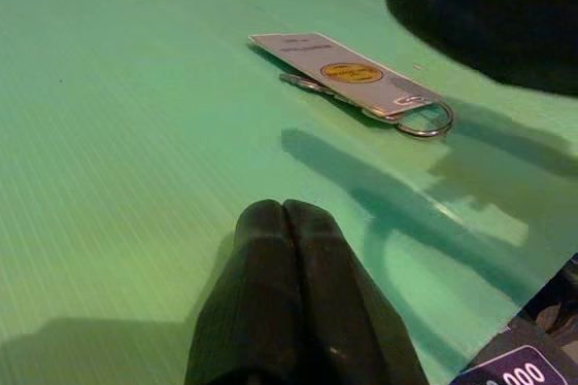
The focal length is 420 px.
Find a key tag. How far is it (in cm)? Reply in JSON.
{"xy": [386, 97], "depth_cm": 18.7}
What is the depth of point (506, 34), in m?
0.081
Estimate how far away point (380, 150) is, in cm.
16.4
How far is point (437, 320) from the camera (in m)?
0.109
